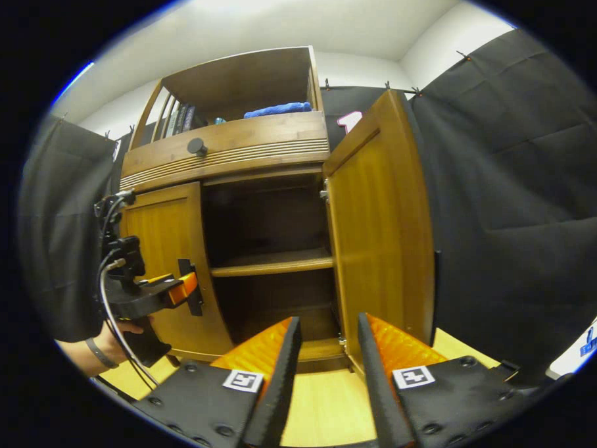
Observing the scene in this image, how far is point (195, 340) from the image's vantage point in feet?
1.286

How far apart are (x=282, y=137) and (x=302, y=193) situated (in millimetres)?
269

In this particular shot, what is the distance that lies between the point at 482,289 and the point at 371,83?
1701 mm

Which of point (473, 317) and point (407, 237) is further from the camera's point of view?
point (473, 317)

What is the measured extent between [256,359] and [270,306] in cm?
59.1

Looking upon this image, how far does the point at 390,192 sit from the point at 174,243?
1.334ft

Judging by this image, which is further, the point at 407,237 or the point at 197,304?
the point at 197,304

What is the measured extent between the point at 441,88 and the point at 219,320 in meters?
1.698

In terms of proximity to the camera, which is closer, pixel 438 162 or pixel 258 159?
pixel 258 159

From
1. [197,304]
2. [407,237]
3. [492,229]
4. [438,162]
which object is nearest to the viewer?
[407,237]

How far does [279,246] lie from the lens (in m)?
0.655

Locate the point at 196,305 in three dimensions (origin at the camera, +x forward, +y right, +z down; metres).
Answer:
(0.357, -0.209, 0.180)

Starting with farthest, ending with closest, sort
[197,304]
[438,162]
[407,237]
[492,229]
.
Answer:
[438,162]
[492,229]
[197,304]
[407,237]

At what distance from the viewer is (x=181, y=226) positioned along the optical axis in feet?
1.264

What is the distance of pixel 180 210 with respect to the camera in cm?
38.5

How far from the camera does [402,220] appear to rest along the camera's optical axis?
17.0 centimetres

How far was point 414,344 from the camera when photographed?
79 millimetres

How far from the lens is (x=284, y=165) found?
40.9cm

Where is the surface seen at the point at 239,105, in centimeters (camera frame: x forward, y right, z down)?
(74.9, -27.0, -57.1)

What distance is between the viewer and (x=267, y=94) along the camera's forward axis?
2.290ft

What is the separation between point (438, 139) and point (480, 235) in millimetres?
657

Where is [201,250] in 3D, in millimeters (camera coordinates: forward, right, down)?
(394, -198, 59)

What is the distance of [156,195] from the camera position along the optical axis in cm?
38.0
